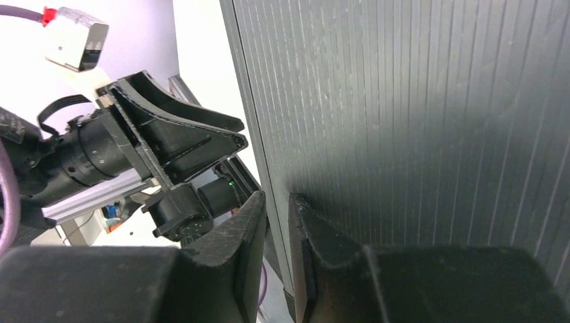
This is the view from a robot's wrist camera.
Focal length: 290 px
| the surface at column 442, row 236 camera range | 0.08m |
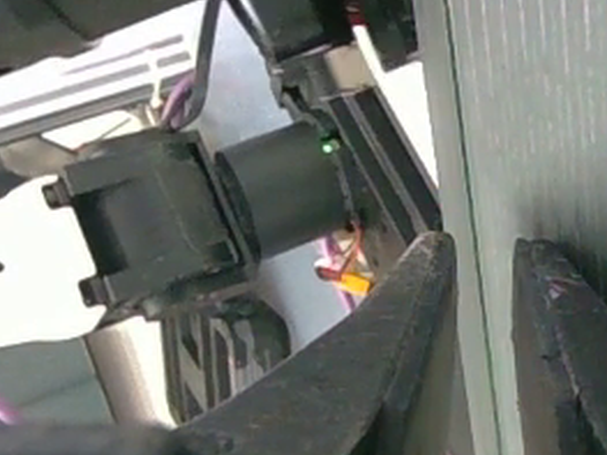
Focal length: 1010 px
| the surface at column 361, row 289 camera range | 0.58m |
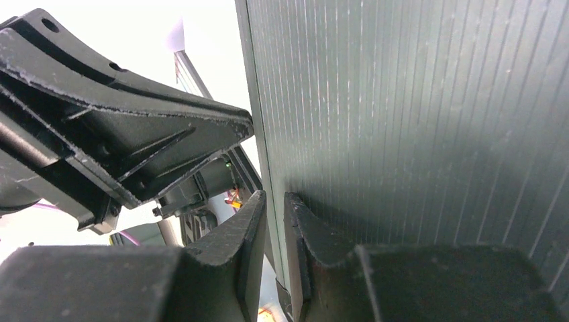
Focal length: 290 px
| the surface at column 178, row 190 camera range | 0.46m |
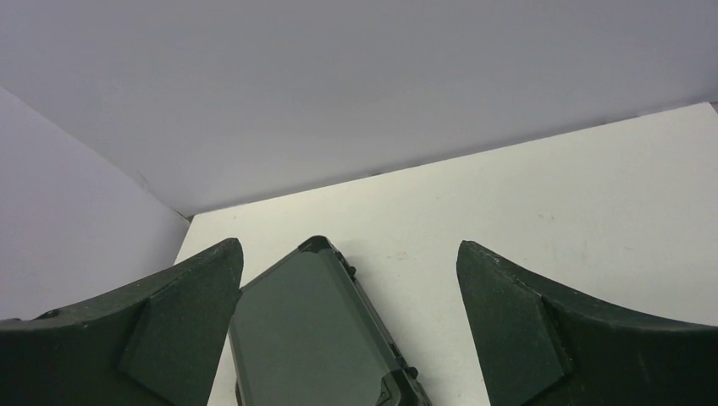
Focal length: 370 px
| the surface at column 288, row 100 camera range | 0.67m |
